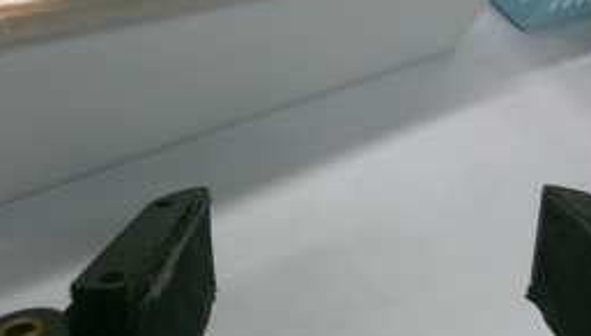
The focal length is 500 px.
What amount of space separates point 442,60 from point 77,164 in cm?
20.0

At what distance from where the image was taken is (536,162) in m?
0.253

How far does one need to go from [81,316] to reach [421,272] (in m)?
0.159

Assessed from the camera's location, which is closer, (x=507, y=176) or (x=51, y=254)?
(x=51, y=254)

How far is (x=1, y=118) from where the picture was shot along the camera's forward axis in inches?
6.18

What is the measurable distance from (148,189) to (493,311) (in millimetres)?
147

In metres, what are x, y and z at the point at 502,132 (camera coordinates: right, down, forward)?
(0.112, -0.019, 0.261)

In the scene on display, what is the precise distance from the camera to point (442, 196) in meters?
0.227

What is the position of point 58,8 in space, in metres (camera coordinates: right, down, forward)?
(-0.062, -0.042, 0.138)

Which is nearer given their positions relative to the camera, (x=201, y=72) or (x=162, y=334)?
(x=162, y=334)

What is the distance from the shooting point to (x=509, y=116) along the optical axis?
0.270 m

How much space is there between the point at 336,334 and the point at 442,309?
1.80 inches

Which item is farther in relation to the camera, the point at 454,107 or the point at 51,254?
the point at 454,107

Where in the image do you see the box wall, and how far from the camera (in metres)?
(134, 102), 0.181 metres

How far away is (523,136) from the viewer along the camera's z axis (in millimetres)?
262

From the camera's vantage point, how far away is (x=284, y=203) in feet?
0.686

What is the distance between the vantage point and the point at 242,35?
0.588ft

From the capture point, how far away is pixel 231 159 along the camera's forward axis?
8.54 inches
